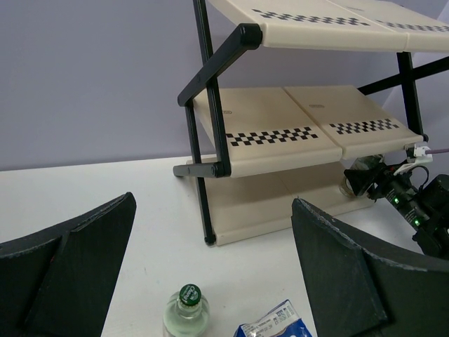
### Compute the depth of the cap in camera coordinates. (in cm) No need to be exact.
34 cm

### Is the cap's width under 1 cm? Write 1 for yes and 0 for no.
0

